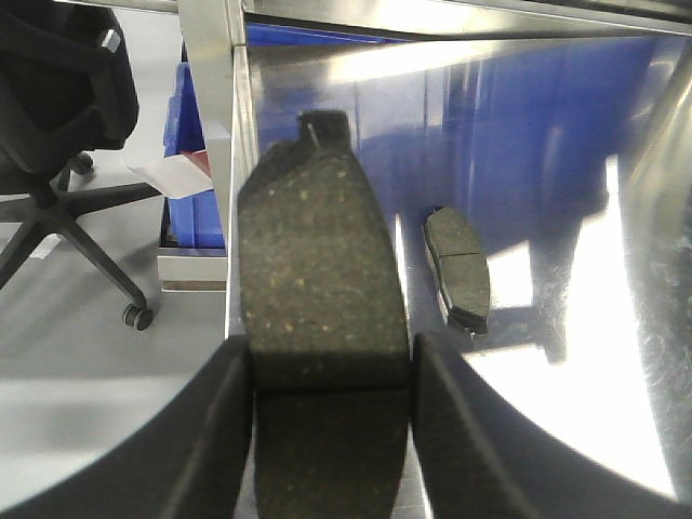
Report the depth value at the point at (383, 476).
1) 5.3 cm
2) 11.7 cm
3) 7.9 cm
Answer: 2) 11.7 cm
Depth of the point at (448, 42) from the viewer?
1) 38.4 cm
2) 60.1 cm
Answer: 2) 60.1 cm
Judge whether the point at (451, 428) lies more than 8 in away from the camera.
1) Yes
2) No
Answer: 2) No
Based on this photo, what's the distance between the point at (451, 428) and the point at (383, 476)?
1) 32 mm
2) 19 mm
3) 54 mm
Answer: 1) 32 mm
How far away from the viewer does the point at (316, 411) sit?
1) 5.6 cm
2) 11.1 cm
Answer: 2) 11.1 cm
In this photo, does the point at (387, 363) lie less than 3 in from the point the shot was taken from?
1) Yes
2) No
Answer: 2) No
